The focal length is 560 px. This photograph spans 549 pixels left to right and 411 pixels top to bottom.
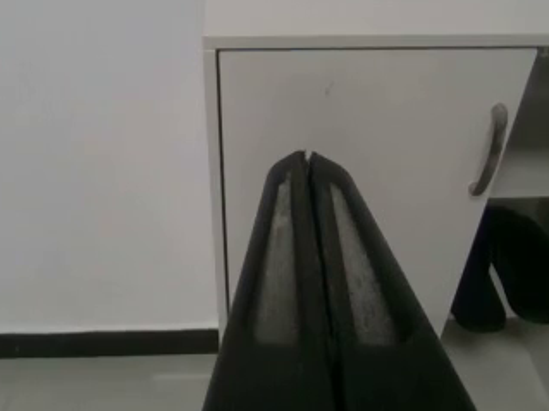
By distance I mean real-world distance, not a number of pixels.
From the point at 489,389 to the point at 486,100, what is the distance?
0.661m

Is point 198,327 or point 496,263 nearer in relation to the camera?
point 496,263

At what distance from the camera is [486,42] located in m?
0.443

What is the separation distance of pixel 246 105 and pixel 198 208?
48.8 centimetres

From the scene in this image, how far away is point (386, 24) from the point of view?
44.4 cm

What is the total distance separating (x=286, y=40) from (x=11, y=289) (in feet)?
2.689

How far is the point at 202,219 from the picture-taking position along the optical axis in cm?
93.0

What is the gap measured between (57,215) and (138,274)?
0.183 metres

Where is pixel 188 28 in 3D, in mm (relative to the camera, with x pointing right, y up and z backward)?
(-112, 229, -715)

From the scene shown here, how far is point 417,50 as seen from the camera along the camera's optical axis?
0.440 m

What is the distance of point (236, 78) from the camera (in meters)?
0.431

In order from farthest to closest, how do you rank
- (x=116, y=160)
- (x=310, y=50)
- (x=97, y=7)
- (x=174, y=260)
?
(x=174, y=260)
(x=116, y=160)
(x=97, y=7)
(x=310, y=50)

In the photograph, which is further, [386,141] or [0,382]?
[0,382]

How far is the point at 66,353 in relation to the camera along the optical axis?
112.0cm

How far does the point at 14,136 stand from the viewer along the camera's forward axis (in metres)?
0.809

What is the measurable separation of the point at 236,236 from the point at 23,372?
805 millimetres

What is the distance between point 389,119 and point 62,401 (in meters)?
0.906

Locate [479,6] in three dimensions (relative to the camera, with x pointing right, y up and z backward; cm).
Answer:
(17.7, 17.3, -48.5)

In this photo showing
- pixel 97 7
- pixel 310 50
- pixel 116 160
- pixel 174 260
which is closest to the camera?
pixel 310 50

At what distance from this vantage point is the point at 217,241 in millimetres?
535

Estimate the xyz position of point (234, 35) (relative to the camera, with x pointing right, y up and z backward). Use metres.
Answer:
(-0.030, 0.126, -0.411)

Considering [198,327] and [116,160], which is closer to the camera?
[116,160]

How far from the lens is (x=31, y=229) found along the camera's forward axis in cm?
92.4
